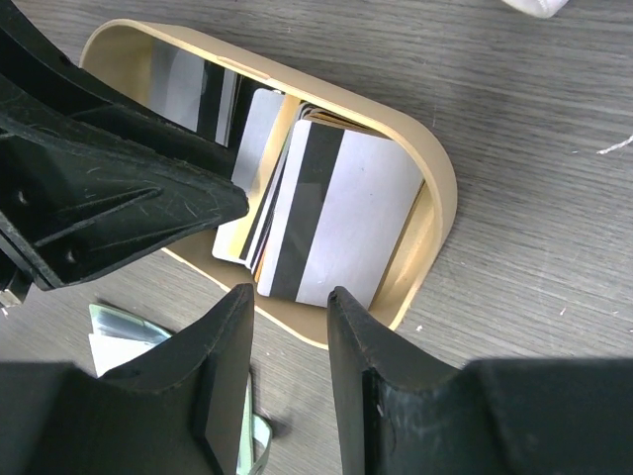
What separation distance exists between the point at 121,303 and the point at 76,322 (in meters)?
0.08

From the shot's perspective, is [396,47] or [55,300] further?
[55,300]

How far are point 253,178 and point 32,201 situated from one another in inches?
3.55

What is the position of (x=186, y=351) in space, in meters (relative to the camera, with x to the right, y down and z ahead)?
(-0.026, 0.023, 0.085)

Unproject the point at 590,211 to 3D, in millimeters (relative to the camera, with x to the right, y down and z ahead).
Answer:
(103, -10, 164)

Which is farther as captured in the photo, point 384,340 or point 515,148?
point 515,148

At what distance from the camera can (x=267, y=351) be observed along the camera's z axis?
26.8 cm

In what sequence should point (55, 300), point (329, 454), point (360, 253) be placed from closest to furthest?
point (360, 253), point (329, 454), point (55, 300)

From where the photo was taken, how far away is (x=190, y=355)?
0.08 meters

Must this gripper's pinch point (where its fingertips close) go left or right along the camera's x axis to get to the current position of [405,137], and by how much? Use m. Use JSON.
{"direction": "right", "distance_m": 0.040}

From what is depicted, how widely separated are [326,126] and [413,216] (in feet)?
0.17

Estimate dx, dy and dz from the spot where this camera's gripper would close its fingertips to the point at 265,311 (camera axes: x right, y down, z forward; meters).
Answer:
(-0.014, 0.014, 0.049)

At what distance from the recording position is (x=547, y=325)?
0.18 metres

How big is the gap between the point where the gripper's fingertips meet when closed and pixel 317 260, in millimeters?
50

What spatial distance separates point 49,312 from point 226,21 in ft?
1.08

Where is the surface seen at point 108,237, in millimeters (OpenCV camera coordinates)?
(-82, 0, 164)

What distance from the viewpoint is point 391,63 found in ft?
0.59

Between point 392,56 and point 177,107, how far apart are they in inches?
4.42

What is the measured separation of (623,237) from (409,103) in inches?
3.74

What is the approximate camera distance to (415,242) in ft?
0.60

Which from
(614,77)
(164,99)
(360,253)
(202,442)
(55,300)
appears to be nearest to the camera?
(202,442)

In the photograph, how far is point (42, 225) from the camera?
5.83 inches

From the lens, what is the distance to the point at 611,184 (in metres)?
0.16

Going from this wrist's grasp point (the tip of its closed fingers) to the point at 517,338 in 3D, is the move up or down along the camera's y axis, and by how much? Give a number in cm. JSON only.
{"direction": "down", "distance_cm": 2.5}

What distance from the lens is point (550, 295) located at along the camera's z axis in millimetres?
180

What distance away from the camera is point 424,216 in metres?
0.18

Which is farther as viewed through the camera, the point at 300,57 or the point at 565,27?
the point at 300,57
